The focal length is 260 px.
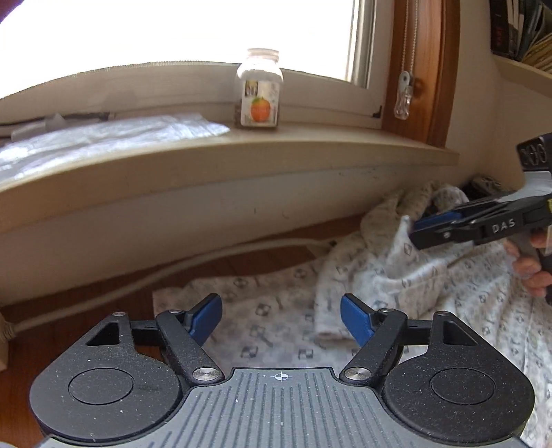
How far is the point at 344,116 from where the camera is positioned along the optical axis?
390 mm

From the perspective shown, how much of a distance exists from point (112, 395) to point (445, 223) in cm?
24.4

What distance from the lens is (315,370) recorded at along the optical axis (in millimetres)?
63

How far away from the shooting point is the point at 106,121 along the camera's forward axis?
18.6cm

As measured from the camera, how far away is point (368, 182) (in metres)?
0.344

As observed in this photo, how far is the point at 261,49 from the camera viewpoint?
203mm

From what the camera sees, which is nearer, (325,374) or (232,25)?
(325,374)

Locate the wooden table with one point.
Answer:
[61, 335]

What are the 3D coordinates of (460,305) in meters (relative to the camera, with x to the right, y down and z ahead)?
(0.168, 0.066, 0.193)

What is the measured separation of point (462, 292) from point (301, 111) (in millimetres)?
312

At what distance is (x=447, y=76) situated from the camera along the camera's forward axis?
1.067ft

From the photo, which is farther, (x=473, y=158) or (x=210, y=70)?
(x=473, y=158)

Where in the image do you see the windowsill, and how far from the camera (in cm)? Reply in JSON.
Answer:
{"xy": [310, 152], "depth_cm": 21.4}

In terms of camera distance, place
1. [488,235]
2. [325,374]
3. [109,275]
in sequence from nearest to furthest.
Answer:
1. [325,374]
2. [488,235]
3. [109,275]

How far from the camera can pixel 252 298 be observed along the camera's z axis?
183mm

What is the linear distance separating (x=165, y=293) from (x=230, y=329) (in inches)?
2.46

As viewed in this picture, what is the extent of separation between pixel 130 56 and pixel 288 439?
0.348 meters

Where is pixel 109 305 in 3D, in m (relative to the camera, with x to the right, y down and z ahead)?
(-0.137, 0.056, 0.167)

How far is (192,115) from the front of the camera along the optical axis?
0.739 ft
